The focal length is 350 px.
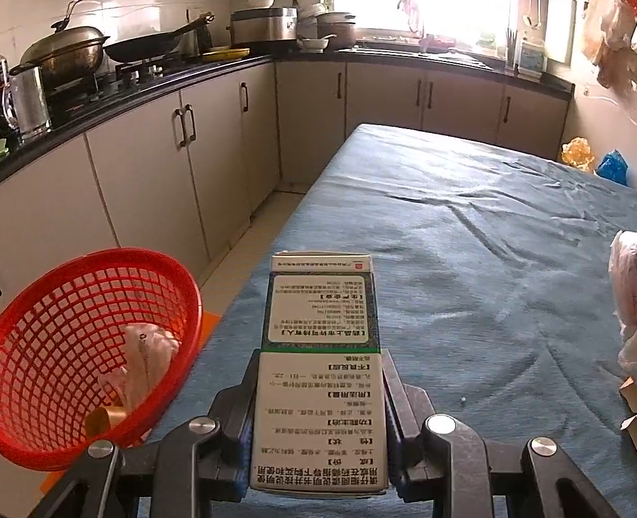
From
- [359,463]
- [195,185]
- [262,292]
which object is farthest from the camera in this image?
[195,185]

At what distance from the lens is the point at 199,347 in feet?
0.664

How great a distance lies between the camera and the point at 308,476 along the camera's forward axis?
0.073m

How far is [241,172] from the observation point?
145.4cm

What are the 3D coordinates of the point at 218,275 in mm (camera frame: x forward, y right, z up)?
(1354, -401, -67)

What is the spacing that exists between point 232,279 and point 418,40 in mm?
1623

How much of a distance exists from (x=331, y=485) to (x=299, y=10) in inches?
85.89

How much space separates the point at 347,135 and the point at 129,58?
108.0cm

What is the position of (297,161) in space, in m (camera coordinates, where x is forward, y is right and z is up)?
(1.810, -0.112, 0.524)

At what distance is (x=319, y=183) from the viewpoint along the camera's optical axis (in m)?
0.381

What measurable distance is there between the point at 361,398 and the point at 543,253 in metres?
0.294

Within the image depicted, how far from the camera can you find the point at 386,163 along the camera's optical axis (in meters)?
0.438

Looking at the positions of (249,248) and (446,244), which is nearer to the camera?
(446,244)

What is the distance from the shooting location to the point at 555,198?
15.44 inches

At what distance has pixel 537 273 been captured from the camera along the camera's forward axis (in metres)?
0.263

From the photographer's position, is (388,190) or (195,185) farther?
(195,185)

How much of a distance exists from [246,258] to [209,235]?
8.15 inches

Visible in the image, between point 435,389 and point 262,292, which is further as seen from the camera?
point 262,292

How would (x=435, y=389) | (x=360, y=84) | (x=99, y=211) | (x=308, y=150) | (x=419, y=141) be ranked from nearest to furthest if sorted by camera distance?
(x=435, y=389) → (x=419, y=141) → (x=99, y=211) → (x=360, y=84) → (x=308, y=150)

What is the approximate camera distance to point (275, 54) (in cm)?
149.1

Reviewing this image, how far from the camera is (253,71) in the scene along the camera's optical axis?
1.339 m

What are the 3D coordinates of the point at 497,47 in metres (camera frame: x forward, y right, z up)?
(1.562, 1.044, 1.254)

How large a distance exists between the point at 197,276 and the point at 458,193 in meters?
1.096
